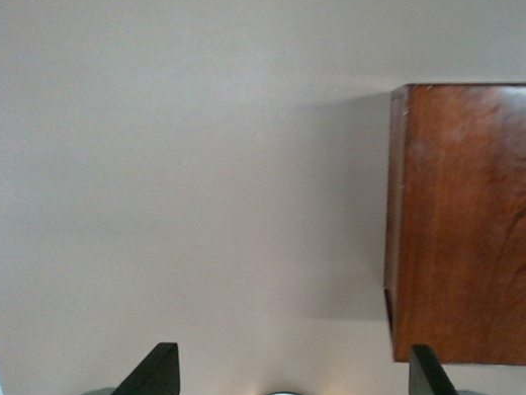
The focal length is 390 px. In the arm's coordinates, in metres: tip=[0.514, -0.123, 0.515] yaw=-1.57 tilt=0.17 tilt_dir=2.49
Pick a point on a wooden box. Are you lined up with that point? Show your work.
Wooden box: pixel (514, 177)
Spot straight below the gripper: (345, 184)
Error right in the picture ≈ 0.198 m
Error up in the picture ≈ 0.039 m
Picture right, in the arm's axes = (cos(yaw), sin(yaw)) = (cos(-1.57), sin(-1.57)) = (0.001, -1.000)
Picture up, in the arm's axes = (-sin(yaw), cos(yaw)) = (1.000, 0.001)
Move = error right * picture right + error up * picture up = 0.198 * (0.001, -1.000) + 0.039 * (1.000, 0.001) = (0.039, -0.198) m
Goal = tip + move = (0.514, -0.123) + (0.039, -0.198) = (0.553, -0.321) m
Distance to move = sqrt(0.039^2 + (-0.198)^2) = 0.202 m
Lined up (within 0.02 m)? 0.202 >= 0.02, so no
